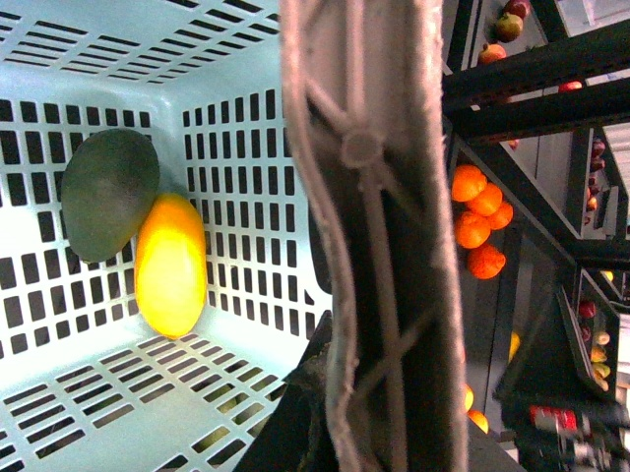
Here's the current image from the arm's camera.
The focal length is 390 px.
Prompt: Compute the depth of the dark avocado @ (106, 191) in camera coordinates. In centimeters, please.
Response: 24.9 cm

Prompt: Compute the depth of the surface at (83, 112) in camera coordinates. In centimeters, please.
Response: 27.3 cm

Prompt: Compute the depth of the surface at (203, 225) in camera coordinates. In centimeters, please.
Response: 34.0 cm

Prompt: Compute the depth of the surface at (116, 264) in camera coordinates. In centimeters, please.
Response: 30.8 cm

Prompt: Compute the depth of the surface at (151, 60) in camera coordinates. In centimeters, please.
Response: 24.5 cm

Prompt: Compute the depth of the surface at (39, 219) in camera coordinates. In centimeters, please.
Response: 26.5 cm

